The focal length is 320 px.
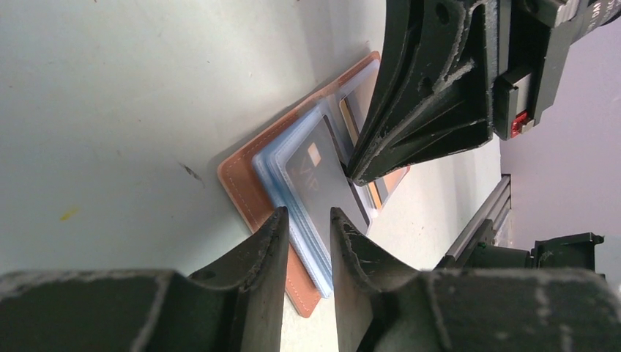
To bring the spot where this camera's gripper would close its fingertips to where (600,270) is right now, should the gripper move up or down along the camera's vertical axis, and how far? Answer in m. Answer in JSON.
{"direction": "down", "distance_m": 0.077}

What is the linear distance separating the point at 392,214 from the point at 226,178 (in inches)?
6.53

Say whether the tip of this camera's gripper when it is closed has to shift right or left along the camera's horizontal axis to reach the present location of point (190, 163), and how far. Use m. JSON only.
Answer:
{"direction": "left", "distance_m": 0.048}

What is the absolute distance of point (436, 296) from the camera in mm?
32

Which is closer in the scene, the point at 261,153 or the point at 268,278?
the point at 268,278

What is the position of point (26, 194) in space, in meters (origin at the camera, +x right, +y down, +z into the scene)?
(-0.083, 0.005, 0.091)

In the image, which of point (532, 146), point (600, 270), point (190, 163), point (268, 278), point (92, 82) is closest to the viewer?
point (268, 278)

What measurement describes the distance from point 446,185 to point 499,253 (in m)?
0.136

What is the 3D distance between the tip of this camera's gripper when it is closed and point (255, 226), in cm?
2.6

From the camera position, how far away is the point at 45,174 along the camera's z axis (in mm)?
94

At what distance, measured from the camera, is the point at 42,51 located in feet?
0.306

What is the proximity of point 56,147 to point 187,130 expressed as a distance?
43 millimetres

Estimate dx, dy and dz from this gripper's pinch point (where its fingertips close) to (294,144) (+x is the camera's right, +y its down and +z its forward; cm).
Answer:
(-0.7, -3.4, 0.4)

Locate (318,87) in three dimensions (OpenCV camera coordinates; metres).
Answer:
(0.004, -0.054, 0.189)

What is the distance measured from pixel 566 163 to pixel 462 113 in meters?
0.591

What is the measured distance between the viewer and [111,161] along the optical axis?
10.7cm

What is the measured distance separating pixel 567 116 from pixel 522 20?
1.955 ft

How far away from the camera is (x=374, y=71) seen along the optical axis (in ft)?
0.724

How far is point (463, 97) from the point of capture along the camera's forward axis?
0.160 metres

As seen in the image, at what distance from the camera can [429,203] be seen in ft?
1.065

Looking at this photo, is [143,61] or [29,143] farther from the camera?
[143,61]

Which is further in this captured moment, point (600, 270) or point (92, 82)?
point (600, 270)

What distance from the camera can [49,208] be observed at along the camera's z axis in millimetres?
95

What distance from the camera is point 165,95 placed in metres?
0.121

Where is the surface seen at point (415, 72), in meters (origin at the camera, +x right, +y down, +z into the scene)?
(0.046, -0.046, 0.138)

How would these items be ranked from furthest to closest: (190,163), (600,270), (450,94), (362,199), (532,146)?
(532,146) → (600,270) → (362,199) → (450,94) → (190,163)

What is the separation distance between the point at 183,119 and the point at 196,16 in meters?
0.044
